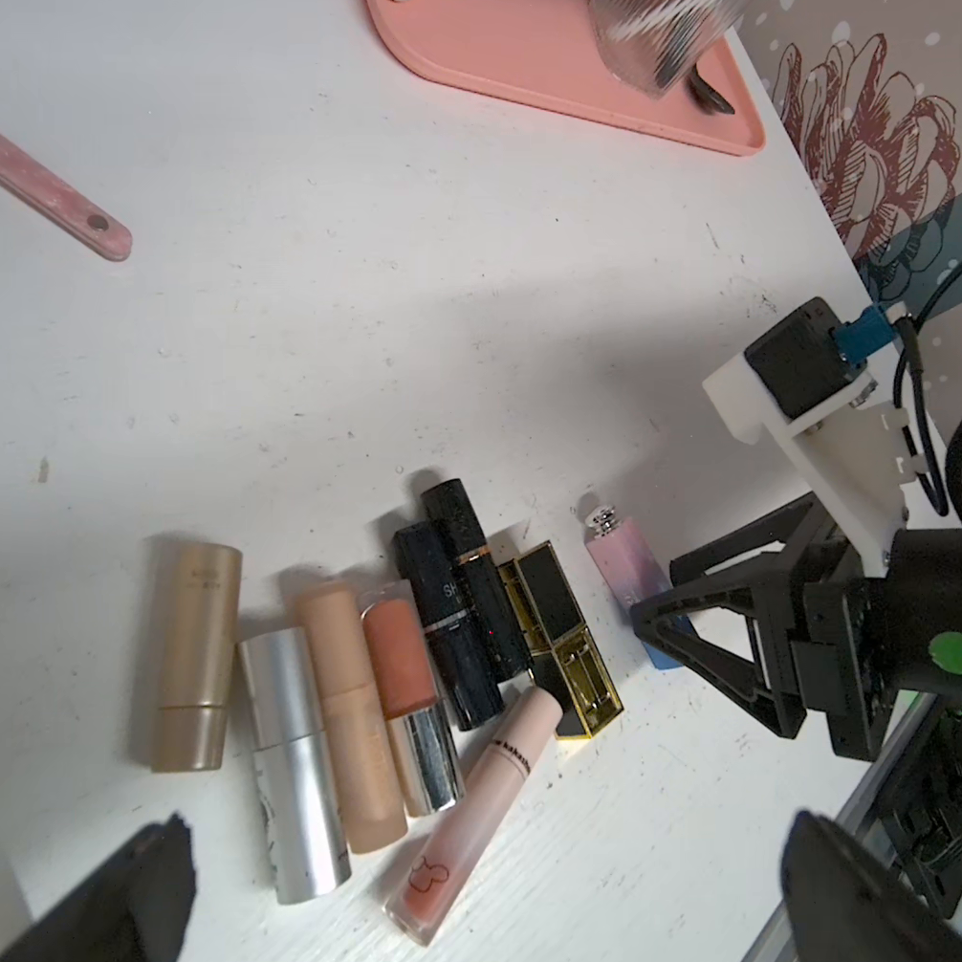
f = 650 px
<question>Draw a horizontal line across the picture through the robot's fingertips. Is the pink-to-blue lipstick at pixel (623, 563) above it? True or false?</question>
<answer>True.</answer>
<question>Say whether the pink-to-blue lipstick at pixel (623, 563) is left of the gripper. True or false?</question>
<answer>False</answer>
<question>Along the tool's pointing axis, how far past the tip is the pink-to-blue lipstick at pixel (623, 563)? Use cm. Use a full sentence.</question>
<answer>The along-axis distance from the fingertips to the pink-to-blue lipstick at pixel (623, 563) works out to 20.7 centimetres.</answer>
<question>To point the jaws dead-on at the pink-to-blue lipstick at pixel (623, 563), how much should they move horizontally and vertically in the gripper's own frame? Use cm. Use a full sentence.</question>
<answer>To center the pink-to-blue lipstick at pixel (623, 563) on the tool axis, the gripper moves 6.6 centimetres right and 9.1 centimetres down.</answer>
